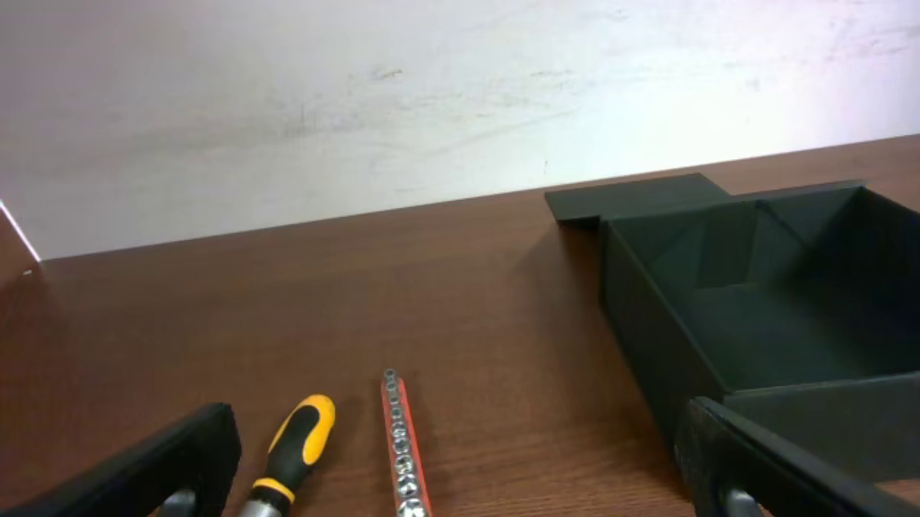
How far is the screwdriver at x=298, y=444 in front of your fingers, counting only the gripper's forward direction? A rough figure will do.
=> Along the gripper's pointing direction, the screwdriver at x=298, y=444 lies ahead of the fingertips by 12 cm.
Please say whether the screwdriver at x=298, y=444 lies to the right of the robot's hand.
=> No
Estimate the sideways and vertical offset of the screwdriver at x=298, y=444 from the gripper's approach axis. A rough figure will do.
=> To line the gripper up with the screwdriver at x=298, y=444 in its own frame, it should move 9 cm to the left and 14 cm down.
